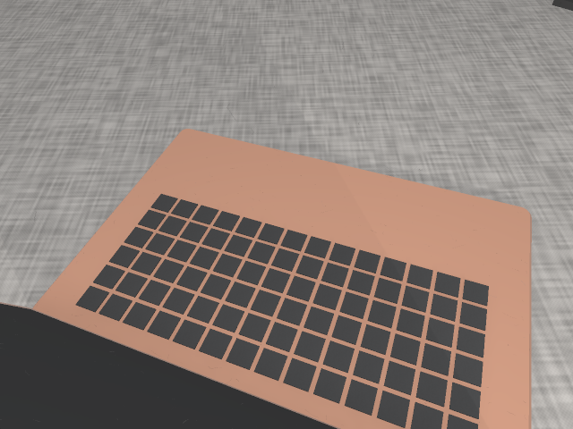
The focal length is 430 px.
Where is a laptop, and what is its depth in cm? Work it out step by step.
Pixel: (279, 304)
Endpoints: (57, 278), (531, 278)
Size in pixels = 531 − 57 = 474 px
Actual size ≈ 33.7 cm
Distance = focal length × actual size / size in pixels = 430 × 33.7 / 474 = 30.6 cm
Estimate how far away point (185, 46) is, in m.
0.547
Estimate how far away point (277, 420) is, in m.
0.192
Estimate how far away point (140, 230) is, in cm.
33.4
